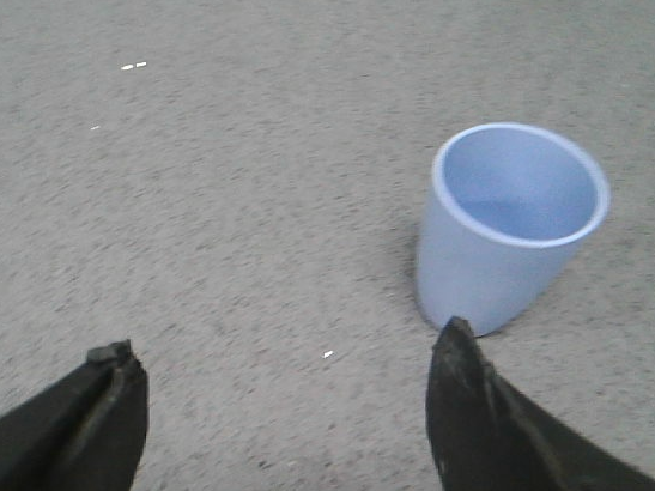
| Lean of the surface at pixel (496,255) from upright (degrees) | 5 |
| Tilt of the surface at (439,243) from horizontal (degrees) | 85 |
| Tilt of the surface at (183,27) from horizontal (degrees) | 0 |
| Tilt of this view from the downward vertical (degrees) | 38 |
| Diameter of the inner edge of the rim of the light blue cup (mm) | 73 |
